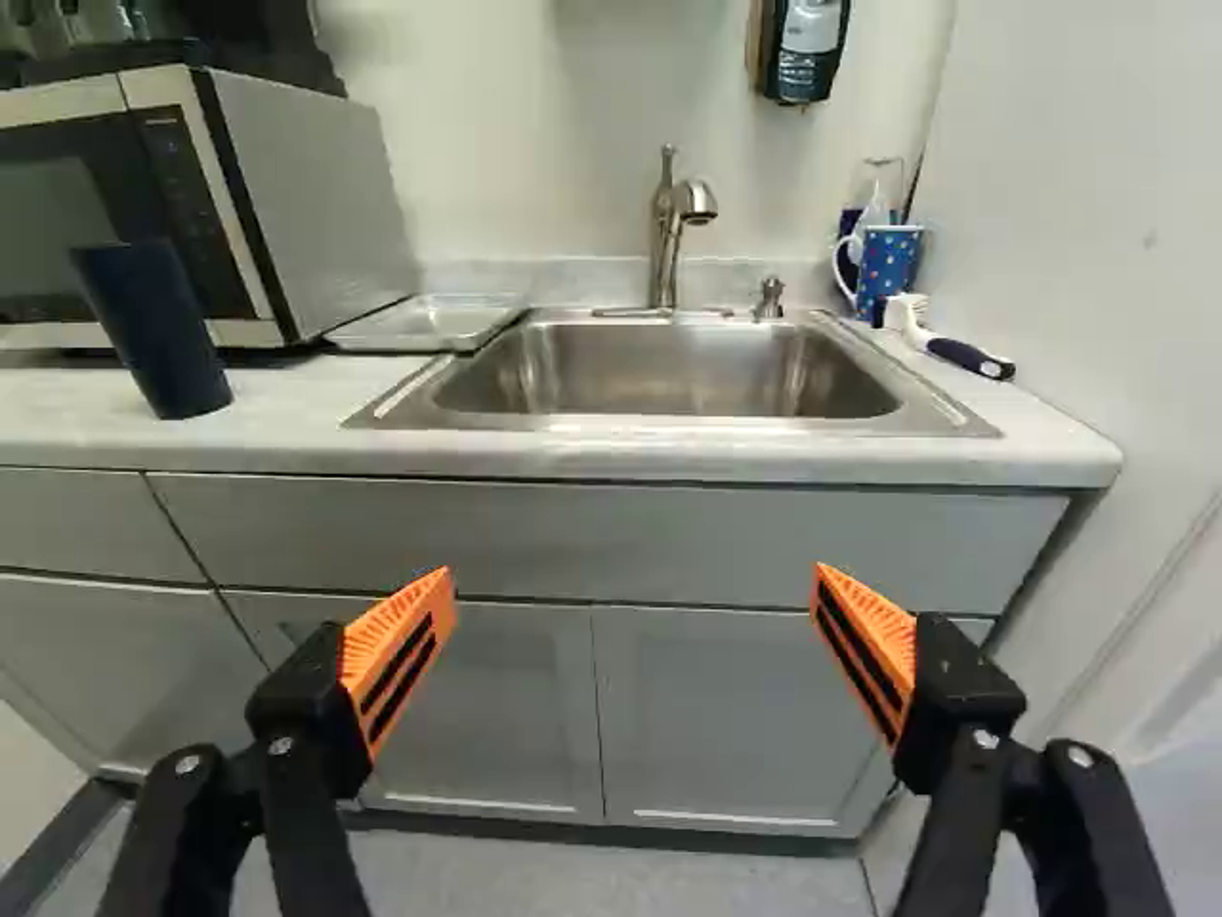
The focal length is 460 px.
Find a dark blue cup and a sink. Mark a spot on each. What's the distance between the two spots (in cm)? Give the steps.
Dark blue cup: at (157, 329), depth ≈ 41.1 cm
Sink: at (669, 388), depth ≈ 77.7 cm
Gap in the image plane ≈ 50.8 cm
Depth gap = 77.7 − 41.1 = 36.6 cm
Distance = √(gap in the image plane² + depth gap²) = √(50.8² + 36.6²) = 62.6 cm
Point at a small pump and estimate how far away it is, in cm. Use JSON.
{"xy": [766, 298], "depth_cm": 76.3}
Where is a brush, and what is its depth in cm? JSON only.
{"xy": [957, 352], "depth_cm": 54.8}
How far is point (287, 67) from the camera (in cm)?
52.8
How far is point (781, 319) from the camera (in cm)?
74.7
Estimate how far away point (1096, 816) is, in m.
0.086
